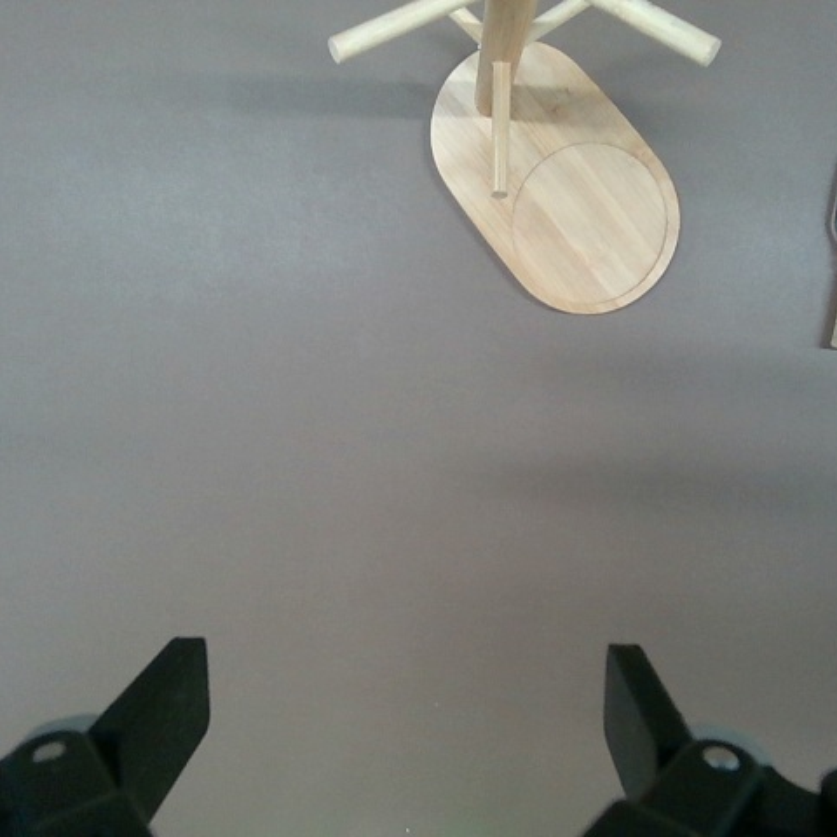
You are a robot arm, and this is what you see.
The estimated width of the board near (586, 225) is 13 centimeters.
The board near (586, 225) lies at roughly 52 centimeters from the camera.
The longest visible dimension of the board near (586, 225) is 22 centimeters.
